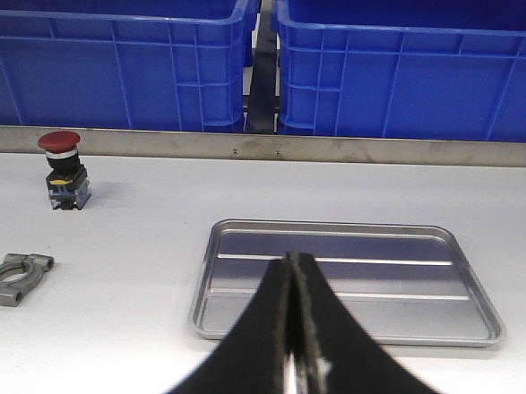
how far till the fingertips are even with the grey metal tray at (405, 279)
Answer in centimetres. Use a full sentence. For the fingertips to be even with the grey metal tray, the arm must advance 23.2 cm.
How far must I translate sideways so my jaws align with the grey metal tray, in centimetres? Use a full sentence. The lateral move that lines the hand up with the grey metal tray is 10.2 cm right.
